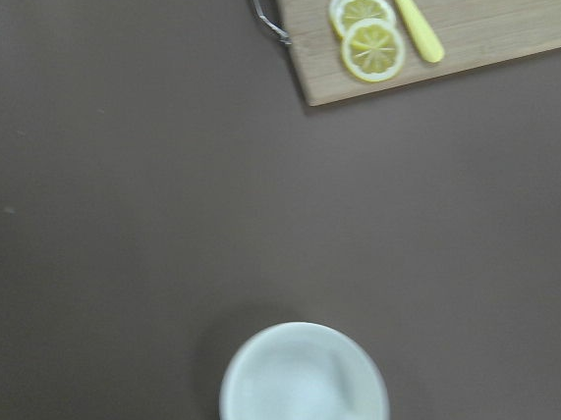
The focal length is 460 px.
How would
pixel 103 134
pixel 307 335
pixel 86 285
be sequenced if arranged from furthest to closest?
pixel 103 134, pixel 86 285, pixel 307 335

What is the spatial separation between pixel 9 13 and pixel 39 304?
0.883 ft

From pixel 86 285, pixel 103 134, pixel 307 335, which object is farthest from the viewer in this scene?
pixel 103 134

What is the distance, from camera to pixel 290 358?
37.4 centimetres

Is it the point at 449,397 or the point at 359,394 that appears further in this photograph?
the point at 449,397

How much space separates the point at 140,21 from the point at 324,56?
176 millimetres

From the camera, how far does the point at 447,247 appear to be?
1.340 ft

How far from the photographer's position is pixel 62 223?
15.39 inches

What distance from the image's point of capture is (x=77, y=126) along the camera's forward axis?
1.343 feet

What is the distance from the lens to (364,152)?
1.384ft

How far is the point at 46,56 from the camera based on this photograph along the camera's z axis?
0.420 m

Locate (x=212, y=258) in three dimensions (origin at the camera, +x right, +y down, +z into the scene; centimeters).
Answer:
(-5.8, 4.2, 39.3)

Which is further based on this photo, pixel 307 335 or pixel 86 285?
pixel 86 285

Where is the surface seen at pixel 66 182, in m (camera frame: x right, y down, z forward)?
(-0.184, -0.024, 0.398)

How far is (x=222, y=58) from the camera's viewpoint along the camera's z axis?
432 millimetres

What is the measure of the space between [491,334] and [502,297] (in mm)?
34

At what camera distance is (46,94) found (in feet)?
1.355

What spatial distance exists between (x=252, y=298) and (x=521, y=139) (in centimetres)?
29.8

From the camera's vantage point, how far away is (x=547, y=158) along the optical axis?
43.3 cm

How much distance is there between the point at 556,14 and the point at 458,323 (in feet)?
1.063

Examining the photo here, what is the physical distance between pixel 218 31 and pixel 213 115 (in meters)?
0.085

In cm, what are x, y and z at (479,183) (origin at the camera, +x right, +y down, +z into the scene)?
(18.7, -2.5, 42.3)

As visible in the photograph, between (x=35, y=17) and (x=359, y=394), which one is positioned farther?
(x=35, y=17)
